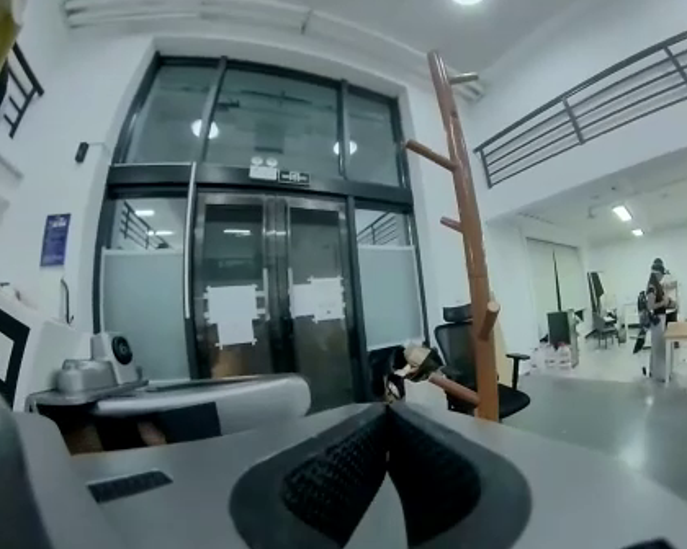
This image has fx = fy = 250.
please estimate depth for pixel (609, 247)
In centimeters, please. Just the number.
443.1
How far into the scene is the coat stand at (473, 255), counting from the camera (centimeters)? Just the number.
36.6
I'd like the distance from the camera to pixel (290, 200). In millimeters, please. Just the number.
2863
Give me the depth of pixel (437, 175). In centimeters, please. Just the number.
335.9
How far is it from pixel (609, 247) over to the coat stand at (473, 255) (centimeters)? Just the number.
811.3
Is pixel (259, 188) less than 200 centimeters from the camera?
no
